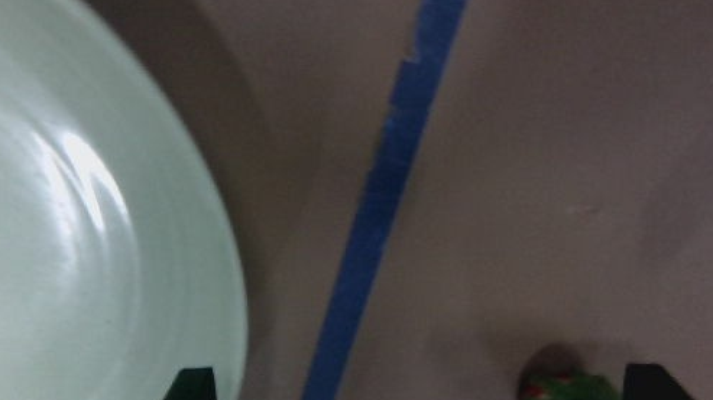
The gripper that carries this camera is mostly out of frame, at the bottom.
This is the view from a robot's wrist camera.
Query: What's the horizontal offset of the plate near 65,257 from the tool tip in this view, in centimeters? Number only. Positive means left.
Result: 8.4
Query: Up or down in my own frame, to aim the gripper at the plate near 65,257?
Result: up
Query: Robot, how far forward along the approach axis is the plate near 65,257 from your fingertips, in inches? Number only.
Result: 0.3
